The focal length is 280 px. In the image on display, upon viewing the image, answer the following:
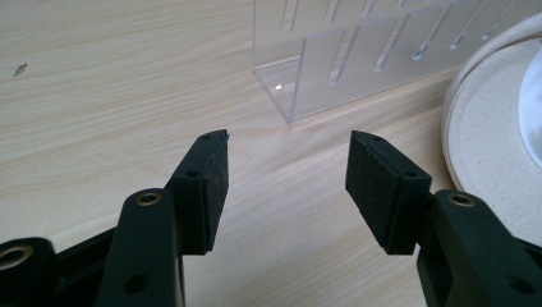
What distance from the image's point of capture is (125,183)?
0.532 ft

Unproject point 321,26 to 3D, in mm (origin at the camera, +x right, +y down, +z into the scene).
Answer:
(42, -104, 226)

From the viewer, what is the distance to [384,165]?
84 mm

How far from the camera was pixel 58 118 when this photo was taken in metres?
0.187

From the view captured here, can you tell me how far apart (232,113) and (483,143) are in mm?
164

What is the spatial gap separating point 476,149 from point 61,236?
0.789 feet

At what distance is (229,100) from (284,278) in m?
0.130

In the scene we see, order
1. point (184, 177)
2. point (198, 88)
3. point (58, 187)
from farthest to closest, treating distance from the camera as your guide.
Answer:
1. point (198, 88)
2. point (58, 187)
3. point (184, 177)

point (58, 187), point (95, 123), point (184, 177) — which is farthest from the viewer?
point (95, 123)

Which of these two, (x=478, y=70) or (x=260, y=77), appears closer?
(x=478, y=70)

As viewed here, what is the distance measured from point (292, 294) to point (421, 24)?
0.596 feet

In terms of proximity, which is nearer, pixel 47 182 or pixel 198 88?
pixel 47 182

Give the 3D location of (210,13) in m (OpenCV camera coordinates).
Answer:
(-0.060, -0.141, 0.279)

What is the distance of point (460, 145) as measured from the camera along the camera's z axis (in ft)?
0.555

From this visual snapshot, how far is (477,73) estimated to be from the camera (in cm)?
17.7

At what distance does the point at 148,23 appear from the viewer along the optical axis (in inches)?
10.28

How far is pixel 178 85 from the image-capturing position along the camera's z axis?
0.703 ft

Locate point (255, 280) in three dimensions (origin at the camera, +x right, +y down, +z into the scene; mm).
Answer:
(-7, 63, 136)

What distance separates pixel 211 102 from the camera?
206mm

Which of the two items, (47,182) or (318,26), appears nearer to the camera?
(47,182)

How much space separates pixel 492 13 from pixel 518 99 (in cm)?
7.7

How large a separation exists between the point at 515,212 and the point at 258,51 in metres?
0.200

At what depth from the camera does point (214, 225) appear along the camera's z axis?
0.280 feet
